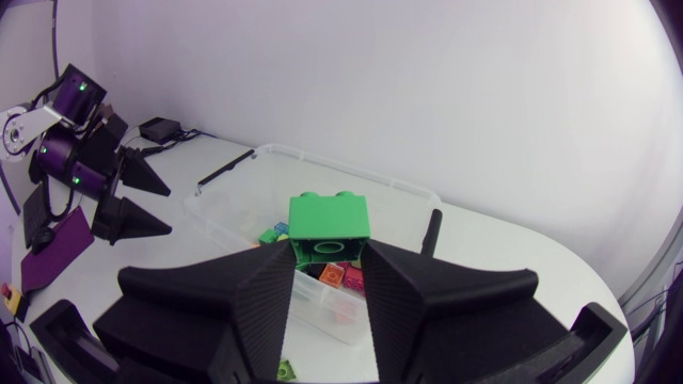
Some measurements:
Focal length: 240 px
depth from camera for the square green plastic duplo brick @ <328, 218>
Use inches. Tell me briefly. 3.6 inches from the camera.
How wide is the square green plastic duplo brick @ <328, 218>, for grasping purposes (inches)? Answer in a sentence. I'd estimate 1.2 inches.
